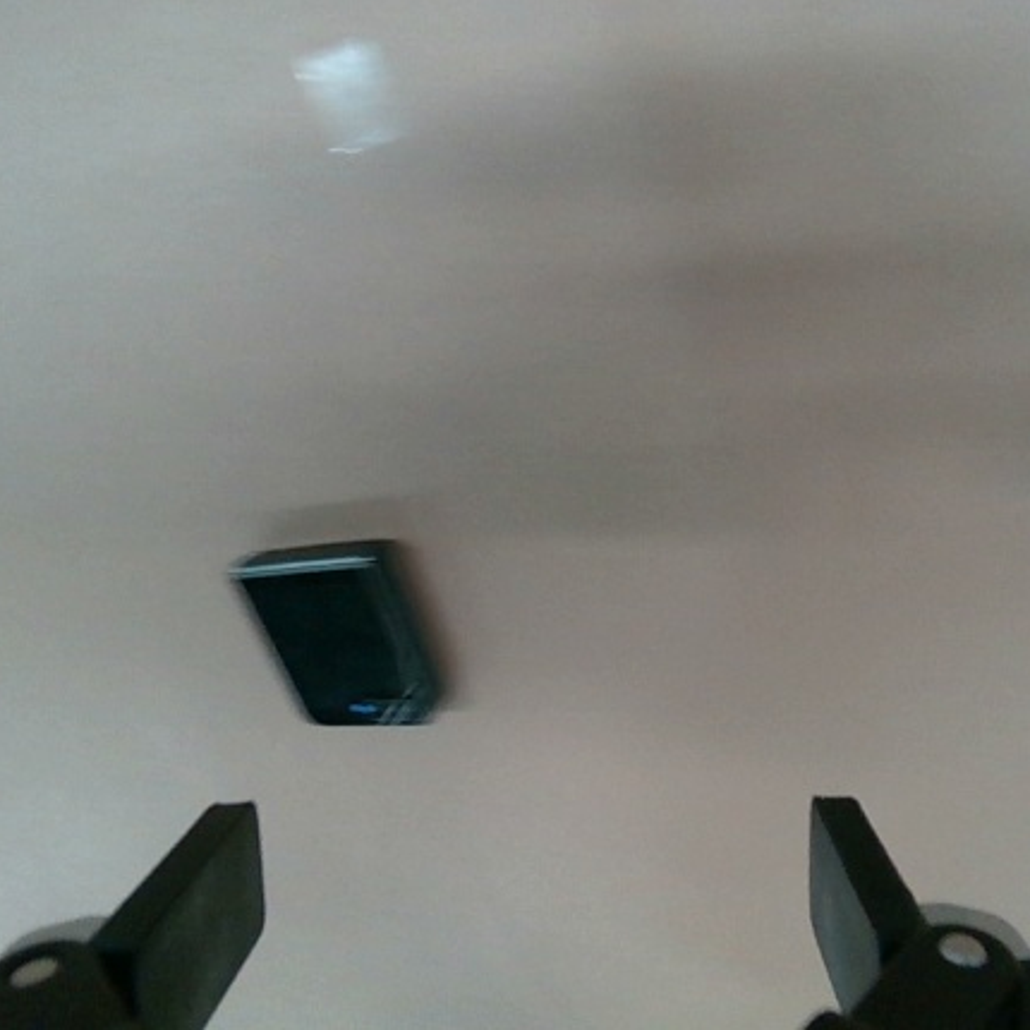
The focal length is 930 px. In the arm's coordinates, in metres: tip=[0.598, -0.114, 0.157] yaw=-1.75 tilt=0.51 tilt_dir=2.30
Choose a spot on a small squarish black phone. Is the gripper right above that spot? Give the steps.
Small squarish black phone: pixel (338, 635)
Where the gripper would land: (730, 429)
Error right in the image ≈ -0.157 m
Error up in the image ≈ -0.111 m
Image right, in the arm's axes = (cos(yaw), sin(yaw)) = (cos(-1.75), sin(-1.75)) = (-0.178, -0.984)
Image up, in the arm's axes = (-sin(yaw), cos(yaw)) = (0.984, -0.178)
Move = error right × image right + error up × image up = -0.157 × (-0.178, -0.984) + (-0.111) × (0.984, -0.178) = (-0.081, 0.174) m
Target = tip + move = (0.598, -0.114) + (-0.081, 0.174) = (0.517, 0.060) m
Distance to move = √((-0.081)² + 0.174²) = 0.192 m
Lined up (within 0.02 m)? 0.192 ≥ 0.02, so no
